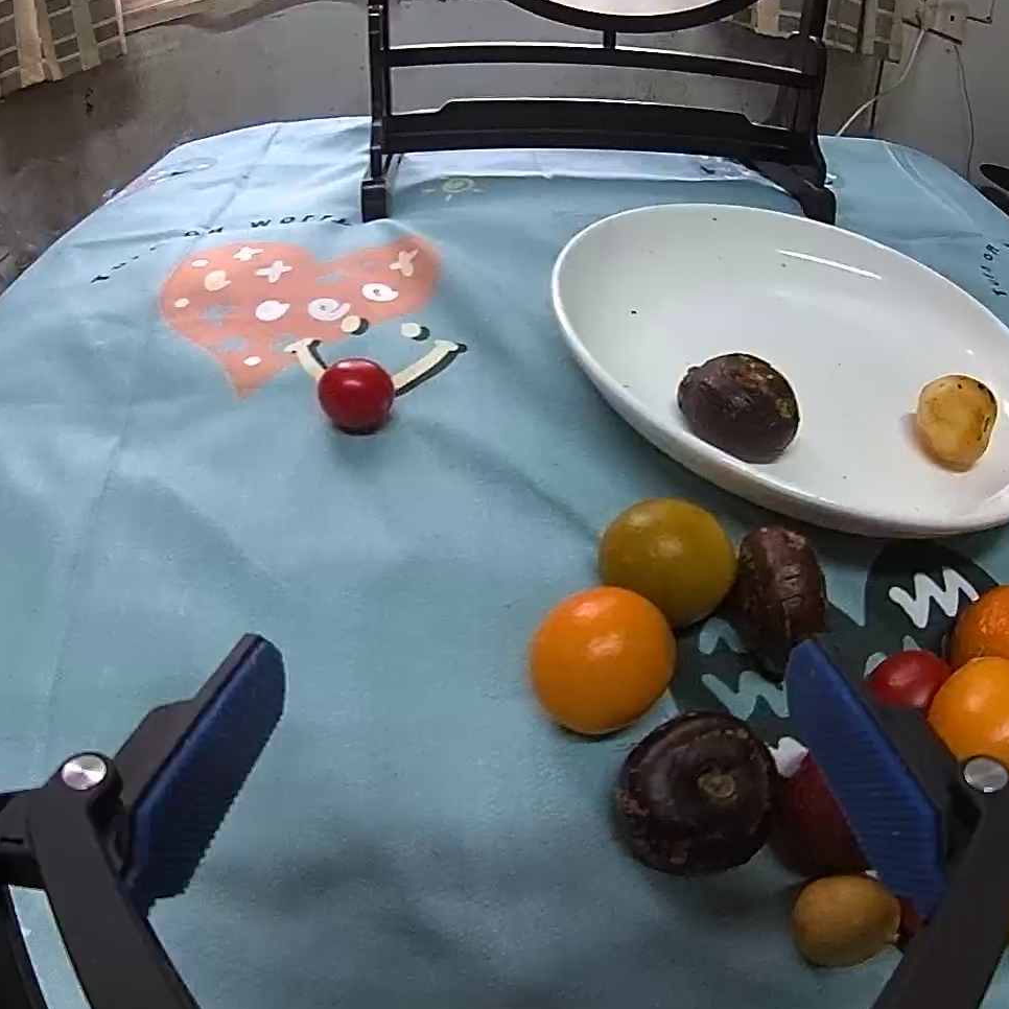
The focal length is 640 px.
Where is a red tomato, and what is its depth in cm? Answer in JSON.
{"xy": [355, 392], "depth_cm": 24.1}
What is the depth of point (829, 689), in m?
0.093
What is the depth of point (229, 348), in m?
0.275
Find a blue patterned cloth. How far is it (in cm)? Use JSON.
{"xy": [419, 934], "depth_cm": 12.1}
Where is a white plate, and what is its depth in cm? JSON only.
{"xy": [657, 287], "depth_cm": 32.5}
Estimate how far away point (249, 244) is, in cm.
34.3
